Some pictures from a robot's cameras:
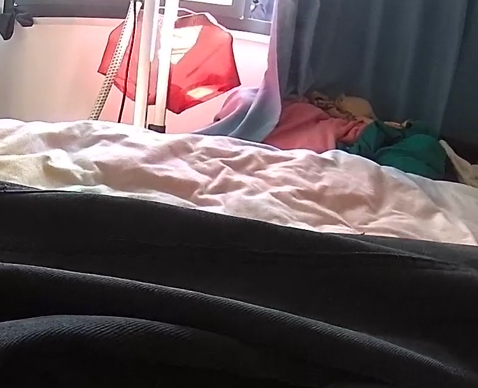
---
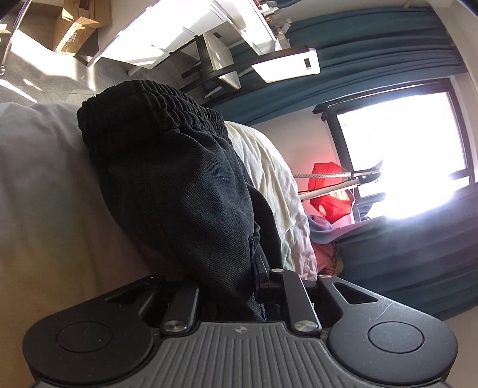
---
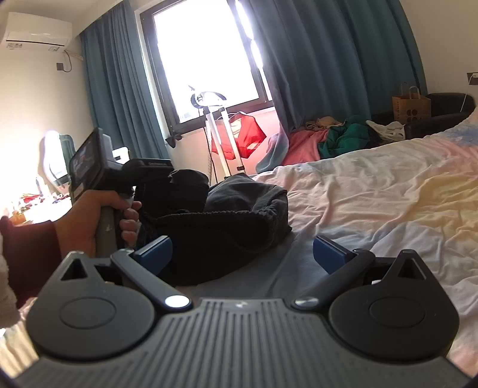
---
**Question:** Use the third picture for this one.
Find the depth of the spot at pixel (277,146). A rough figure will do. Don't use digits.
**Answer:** Fifty-five inches

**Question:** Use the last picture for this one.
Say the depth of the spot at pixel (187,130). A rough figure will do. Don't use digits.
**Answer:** Seventy-five inches

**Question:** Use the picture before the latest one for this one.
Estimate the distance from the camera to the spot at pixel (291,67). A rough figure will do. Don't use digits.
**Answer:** Forty-four inches

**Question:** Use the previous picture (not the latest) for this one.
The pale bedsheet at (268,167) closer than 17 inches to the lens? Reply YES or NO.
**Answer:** NO

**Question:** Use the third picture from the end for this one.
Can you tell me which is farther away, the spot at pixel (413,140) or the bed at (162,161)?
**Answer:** The spot at pixel (413,140)

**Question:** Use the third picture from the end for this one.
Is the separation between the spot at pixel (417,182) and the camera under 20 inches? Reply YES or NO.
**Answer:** NO

